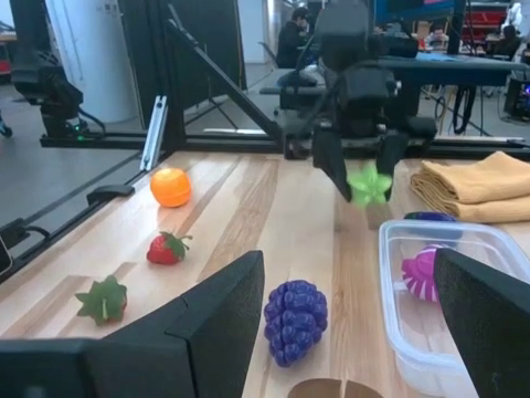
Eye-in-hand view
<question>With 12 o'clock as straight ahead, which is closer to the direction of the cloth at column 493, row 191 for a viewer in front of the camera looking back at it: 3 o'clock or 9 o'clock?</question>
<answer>9 o'clock</answer>
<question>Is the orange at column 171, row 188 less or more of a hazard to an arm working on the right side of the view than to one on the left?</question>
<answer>less</answer>
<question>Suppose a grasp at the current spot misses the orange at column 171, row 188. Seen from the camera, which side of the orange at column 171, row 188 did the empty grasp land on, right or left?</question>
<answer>right</answer>
